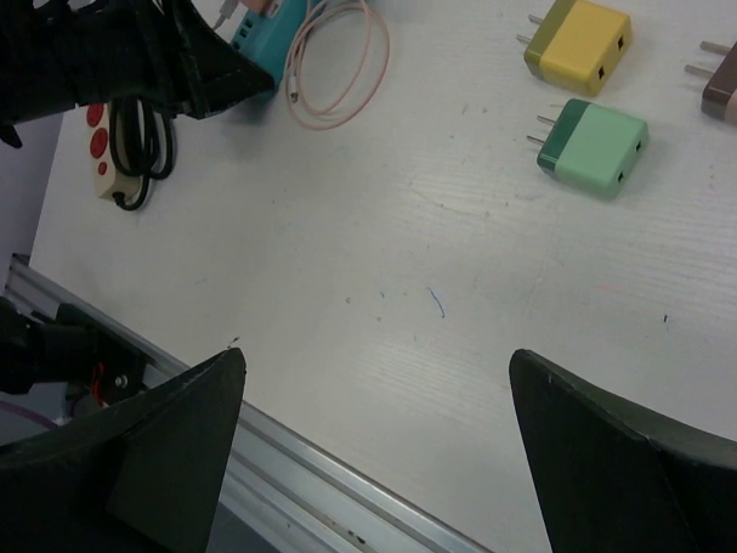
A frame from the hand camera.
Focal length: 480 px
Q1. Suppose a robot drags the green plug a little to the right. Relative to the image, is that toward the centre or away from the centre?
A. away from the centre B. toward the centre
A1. A.

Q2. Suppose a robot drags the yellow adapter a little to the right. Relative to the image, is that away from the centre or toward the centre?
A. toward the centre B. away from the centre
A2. B.

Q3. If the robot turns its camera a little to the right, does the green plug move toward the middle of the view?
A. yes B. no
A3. A.

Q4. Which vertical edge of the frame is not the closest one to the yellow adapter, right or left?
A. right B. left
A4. B.

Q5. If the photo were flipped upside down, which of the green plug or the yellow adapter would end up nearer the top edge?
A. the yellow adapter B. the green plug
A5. B.

